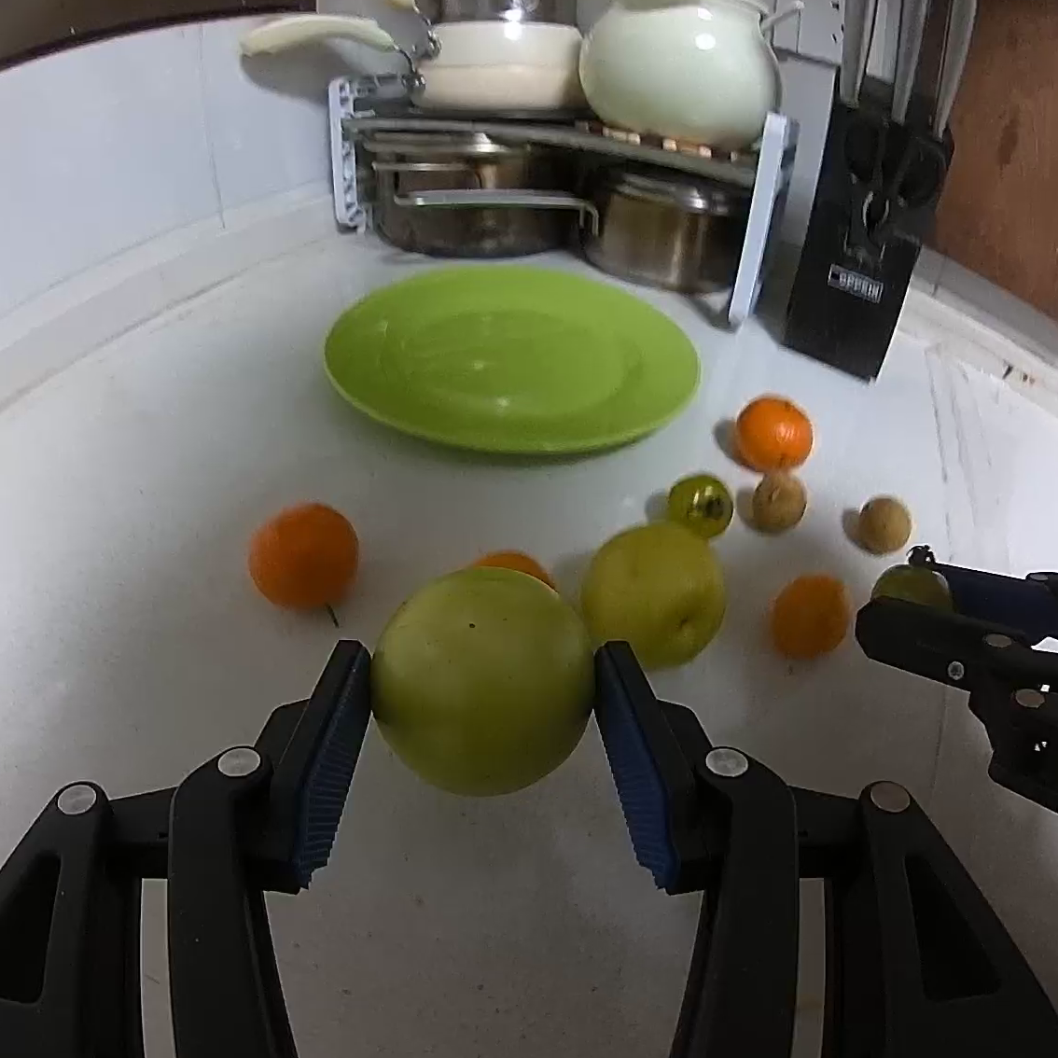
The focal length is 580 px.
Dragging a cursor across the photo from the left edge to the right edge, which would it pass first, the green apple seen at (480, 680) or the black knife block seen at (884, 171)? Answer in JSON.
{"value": "the green apple"}
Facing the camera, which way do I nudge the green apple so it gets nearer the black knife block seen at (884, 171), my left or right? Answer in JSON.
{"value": "left"}
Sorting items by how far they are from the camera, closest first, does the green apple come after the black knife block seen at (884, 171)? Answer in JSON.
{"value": "no"}
